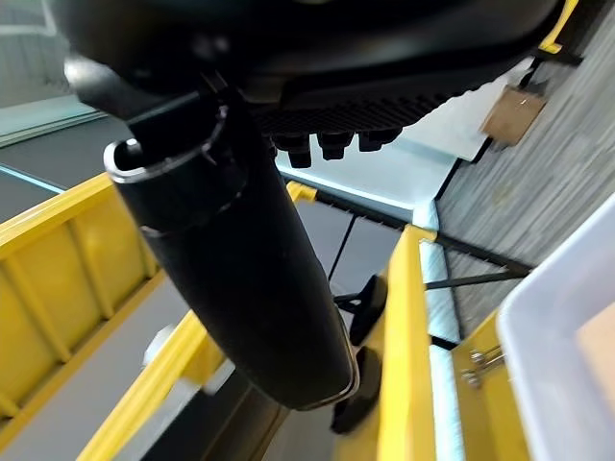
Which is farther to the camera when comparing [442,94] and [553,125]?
[553,125]

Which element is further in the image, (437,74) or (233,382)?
(233,382)

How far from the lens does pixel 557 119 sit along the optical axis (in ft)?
4.404

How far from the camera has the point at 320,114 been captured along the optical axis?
6.4cm

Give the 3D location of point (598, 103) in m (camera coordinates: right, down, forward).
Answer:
(1.128, -0.529, 1.105)

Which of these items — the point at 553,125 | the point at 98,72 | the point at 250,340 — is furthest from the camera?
the point at 553,125

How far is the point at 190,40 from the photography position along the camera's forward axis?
0.043m

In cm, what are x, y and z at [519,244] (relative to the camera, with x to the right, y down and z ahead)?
(96.0, 2.1, 131.3)

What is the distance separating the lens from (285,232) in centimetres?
6.2

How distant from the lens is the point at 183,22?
4.1 centimetres

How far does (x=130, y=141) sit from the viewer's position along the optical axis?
0.054 meters

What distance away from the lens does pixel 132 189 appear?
0.051 metres

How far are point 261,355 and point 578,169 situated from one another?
59.46 inches

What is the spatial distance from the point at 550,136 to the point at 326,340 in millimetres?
1794

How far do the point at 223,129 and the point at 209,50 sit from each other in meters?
0.012

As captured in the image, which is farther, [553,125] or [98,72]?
[553,125]

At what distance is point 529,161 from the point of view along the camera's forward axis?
57.16 inches

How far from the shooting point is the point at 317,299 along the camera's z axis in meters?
0.071

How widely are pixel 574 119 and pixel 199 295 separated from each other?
1.728m

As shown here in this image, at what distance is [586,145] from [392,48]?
1.532 m

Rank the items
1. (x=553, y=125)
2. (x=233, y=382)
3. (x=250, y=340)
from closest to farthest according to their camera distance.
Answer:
(x=250, y=340)
(x=233, y=382)
(x=553, y=125)

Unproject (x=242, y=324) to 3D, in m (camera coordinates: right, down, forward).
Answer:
(-0.015, 0.019, 0.066)

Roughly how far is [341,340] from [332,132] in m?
0.058
